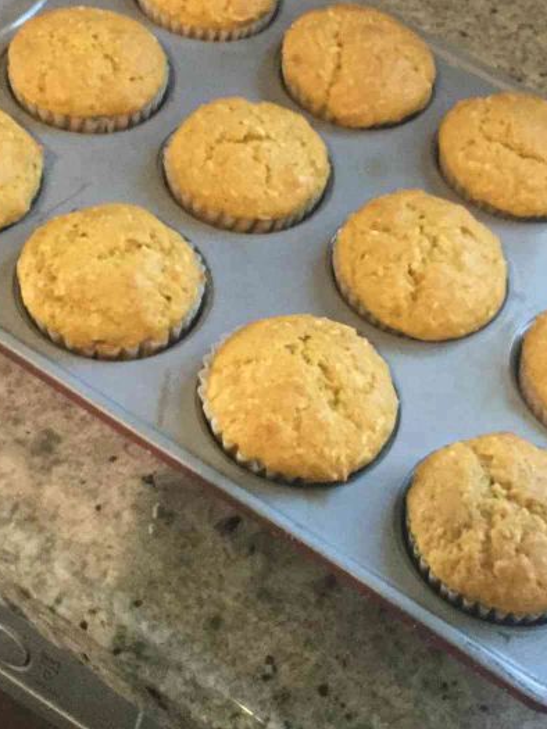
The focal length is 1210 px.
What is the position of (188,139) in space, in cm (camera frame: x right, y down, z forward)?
(-5, -14, 73)

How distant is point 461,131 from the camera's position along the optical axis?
76 cm

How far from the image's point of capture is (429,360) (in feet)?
2.22

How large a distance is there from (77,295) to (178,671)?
0.66ft

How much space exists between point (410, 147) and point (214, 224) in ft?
0.47

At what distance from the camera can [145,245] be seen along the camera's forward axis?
2.22ft

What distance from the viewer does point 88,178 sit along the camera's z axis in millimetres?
732

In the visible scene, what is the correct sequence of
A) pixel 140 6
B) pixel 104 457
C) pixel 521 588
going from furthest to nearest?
pixel 140 6
pixel 104 457
pixel 521 588

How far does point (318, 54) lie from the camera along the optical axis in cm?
78

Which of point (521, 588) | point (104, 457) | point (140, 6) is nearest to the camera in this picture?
point (521, 588)

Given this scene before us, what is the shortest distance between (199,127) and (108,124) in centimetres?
6

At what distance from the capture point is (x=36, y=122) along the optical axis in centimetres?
76

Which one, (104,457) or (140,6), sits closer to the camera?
(104,457)

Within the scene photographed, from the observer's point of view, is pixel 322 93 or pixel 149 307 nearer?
pixel 149 307

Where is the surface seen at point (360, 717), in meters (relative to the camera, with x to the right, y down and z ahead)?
(0.04, 0.17, 0.59)

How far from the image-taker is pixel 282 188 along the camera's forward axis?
722mm

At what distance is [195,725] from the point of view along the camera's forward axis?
0.60 m

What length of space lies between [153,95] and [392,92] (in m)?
0.15

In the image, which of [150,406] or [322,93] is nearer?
[150,406]

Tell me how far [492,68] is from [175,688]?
47cm

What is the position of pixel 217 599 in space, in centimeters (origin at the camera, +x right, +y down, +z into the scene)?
(-3, 12, 62)

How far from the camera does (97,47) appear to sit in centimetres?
76

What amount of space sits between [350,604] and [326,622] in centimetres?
2
